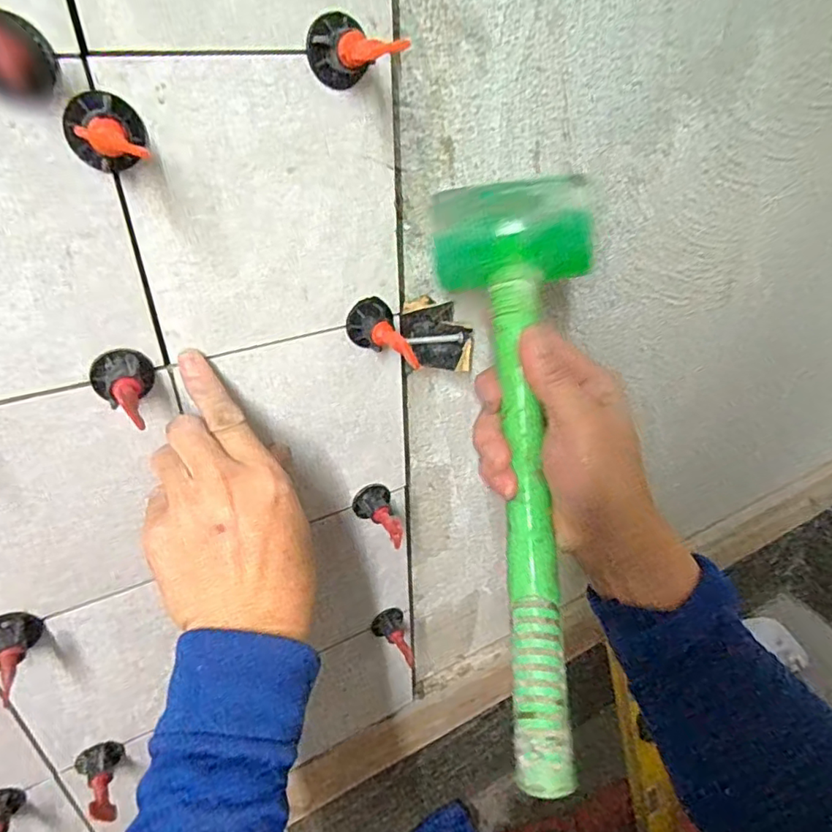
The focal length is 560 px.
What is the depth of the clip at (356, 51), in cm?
27.1
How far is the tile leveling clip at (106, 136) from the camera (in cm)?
25.0
